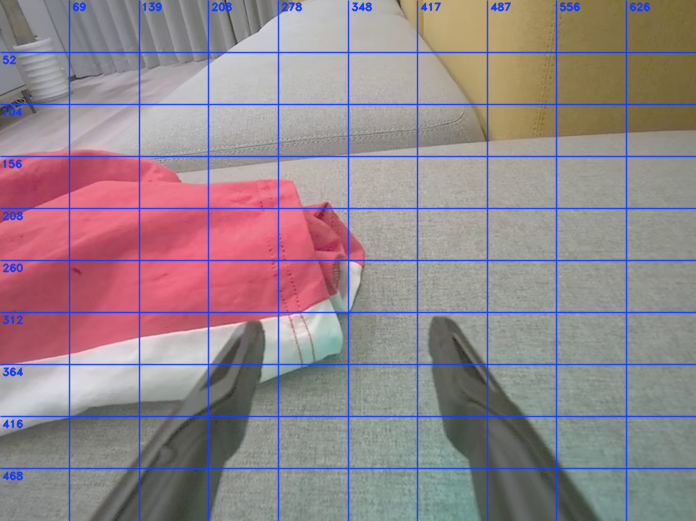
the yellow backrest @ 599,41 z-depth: 42.0 cm.
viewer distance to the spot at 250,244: 16.6 cm.
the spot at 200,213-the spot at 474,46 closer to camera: The spot at 200,213.
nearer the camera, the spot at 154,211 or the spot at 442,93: The spot at 154,211.
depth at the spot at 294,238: 16.6 cm.
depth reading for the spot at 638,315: 16.7 cm.
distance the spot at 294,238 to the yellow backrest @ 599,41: 42.3 cm.
